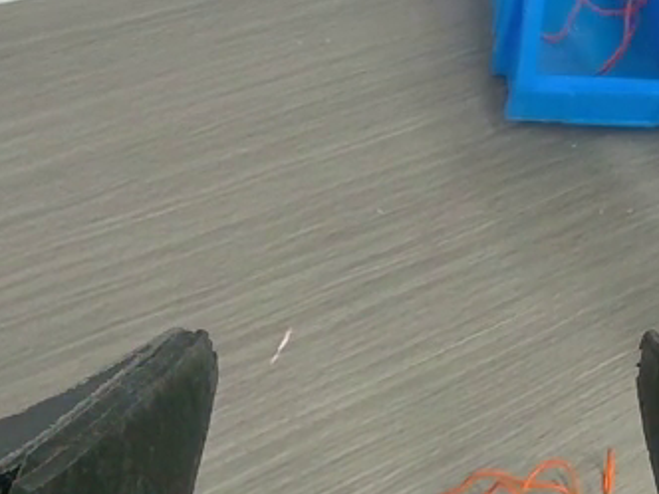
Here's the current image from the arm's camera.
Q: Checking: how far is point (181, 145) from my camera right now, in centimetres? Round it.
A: ~54 centimeters
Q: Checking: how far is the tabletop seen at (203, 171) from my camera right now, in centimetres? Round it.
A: ~53 centimeters
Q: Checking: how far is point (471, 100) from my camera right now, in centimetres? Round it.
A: ~56 centimeters
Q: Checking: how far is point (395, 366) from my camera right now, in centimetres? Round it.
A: ~46 centimeters
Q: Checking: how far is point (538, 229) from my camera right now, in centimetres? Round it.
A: ~51 centimeters
